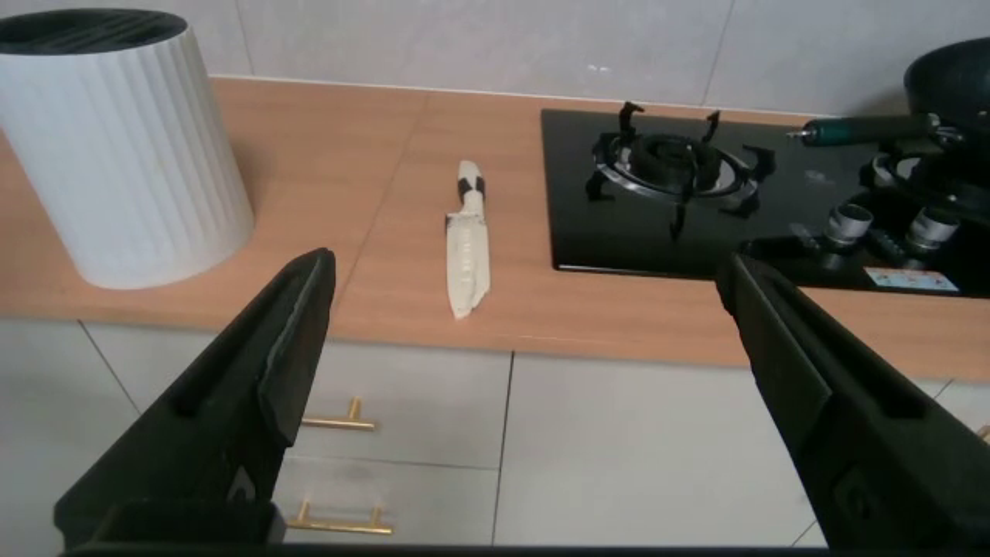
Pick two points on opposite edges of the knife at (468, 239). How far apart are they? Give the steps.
Actual size: about 4.2 cm
Endpoints: (445, 241), (487, 238)
Apparent size = sqrt((487 - 445)^2 + (241 - 238)^2) = 42 px
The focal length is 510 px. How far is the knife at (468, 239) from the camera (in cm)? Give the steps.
Depth = focal length * actual size / apparent size = 510 * 4.2 / 42 = 51.0 cm
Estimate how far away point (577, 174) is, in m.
0.657
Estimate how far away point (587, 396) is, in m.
0.505
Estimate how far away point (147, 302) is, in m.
0.435
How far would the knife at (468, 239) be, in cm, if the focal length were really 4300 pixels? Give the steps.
Depth = focal length * actual size / apparent size = 4300 * 4.2 / 42 = 430.0 cm
